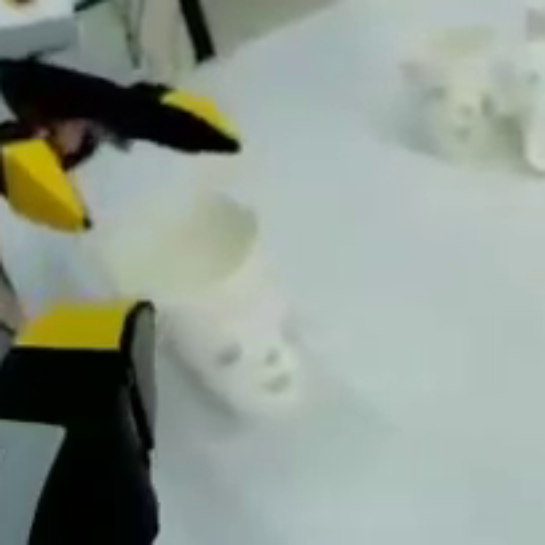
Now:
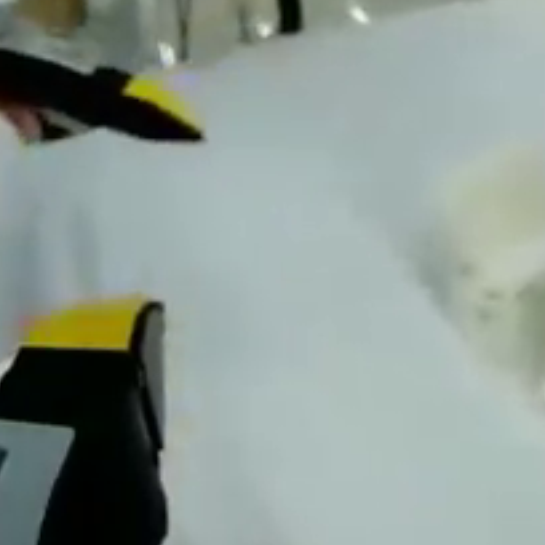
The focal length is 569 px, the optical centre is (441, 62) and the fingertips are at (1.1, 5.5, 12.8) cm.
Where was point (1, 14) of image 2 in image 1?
[59, 24]
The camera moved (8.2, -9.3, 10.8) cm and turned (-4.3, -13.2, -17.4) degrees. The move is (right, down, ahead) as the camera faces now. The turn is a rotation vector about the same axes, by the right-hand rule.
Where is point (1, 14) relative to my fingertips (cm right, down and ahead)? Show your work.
In image 1: (59, 24)
Lens distortion: too large to triangulate
Estimated depth ≈ 22.2 cm
Right of the camera ≈ -22.2 cm
Down from the camera ≈ -2.4 cm
From the fingertips = (right, down, depth) - fingertips = (-22.2, -2.4, 22.2) - (1.1, 5.5, 12.8) = (-23.3, -7.9, 9.4) cm
Would the fingertips close on that exact spot? no
